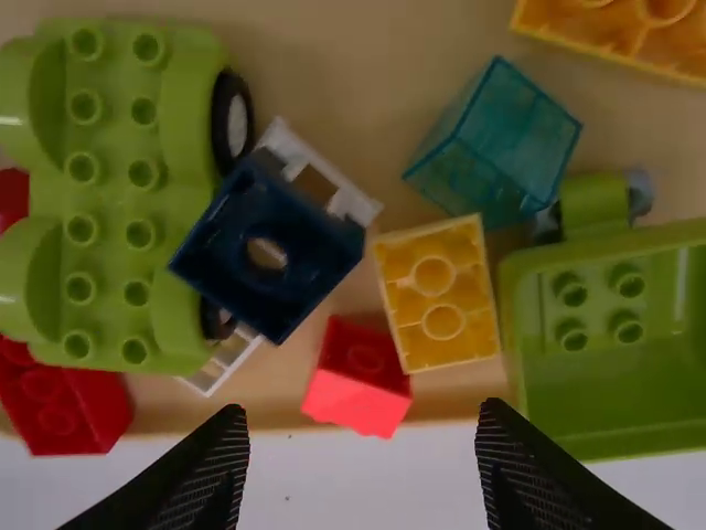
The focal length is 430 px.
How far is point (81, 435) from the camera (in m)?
0.158
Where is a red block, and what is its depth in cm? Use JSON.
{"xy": [359, 381], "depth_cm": 13.4}
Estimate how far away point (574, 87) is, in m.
0.126
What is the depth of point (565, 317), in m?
0.127
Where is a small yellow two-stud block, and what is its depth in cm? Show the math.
Position in the image: (438, 293)
Edges: (425, 226), (451, 365)
Apparent span = sqrt((451 - 425)^2 + (365 - 226)^2) = 141 px
Actual span ≈ 4.4 cm
Depth = focal length * actual span / apparent span = 430 * 4.4 / 141 = 13.4 cm
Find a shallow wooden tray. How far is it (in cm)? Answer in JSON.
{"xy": [331, 55], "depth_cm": 12.6}
